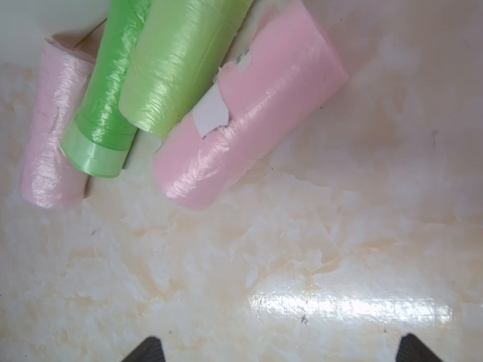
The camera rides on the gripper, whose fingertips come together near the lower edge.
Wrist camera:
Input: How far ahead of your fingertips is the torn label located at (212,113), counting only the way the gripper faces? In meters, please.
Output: ~0.094 meters
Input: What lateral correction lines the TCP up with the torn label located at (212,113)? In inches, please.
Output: left by 1.5 inches
